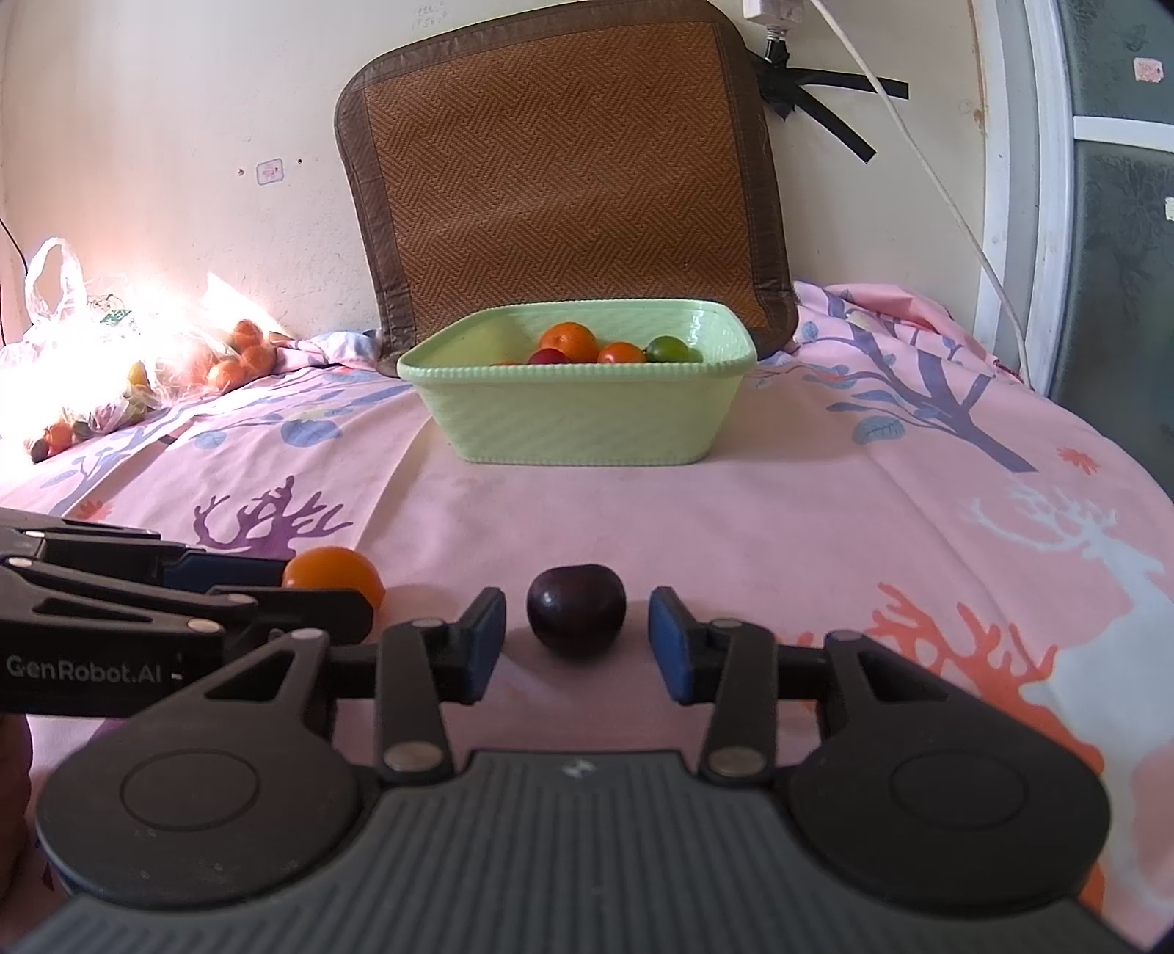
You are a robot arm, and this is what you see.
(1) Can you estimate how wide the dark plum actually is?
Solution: Roughly 1.1 in
